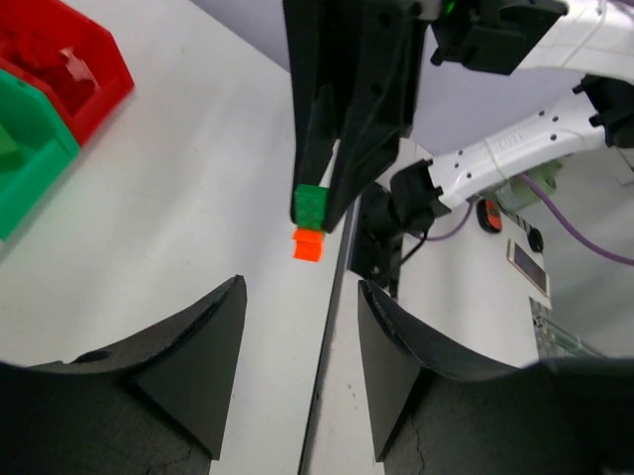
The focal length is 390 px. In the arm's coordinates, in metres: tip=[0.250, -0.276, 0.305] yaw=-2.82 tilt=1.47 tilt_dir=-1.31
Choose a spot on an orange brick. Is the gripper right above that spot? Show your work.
Orange brick: at (308, 244)
Going straight down, the gripper lands at: (142, 400)
Gap right in the image ≈ 0.028 m
Gap up in the image ≈ 0.051 m
Image right, in the arm's axes = (cos(yaw), sin(yaw)) = (cos(-2.82), sin(-2.82)) = (-0.949, -0.316)
Image up, in the arm's axes = (-sin(yaw), cos(yaw)) = (0.316, -0.949)
Move = gap right × image right + gap up × image up = 0.028 × (-0.949, -0.316) + 0.051 × (0.316, -0.949) = (-0.010, -0.057) m
Goal = tip + move = (0.250, -0.276) + (-0.010, -0.057) = (0.240, -0.333) m
Length of the move = √((-0.010)² + (-0.057)²) = 0.058 m
Lined up (within 0.02 m)? 0.058 ≥ 0.02, so no
